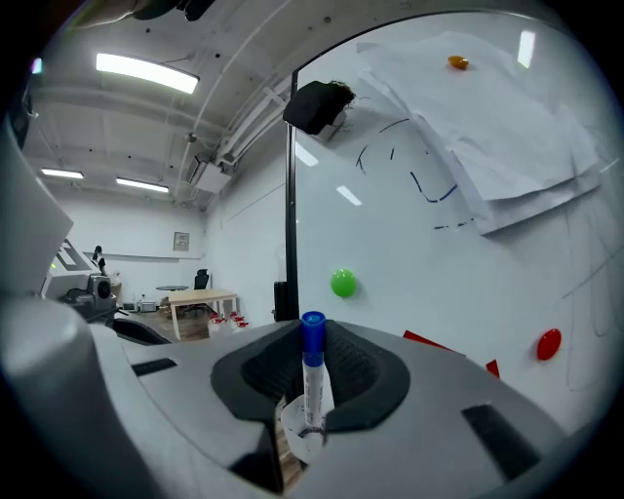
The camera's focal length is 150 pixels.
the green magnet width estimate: 3cm
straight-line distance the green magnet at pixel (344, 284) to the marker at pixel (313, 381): 10cm
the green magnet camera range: 14cm
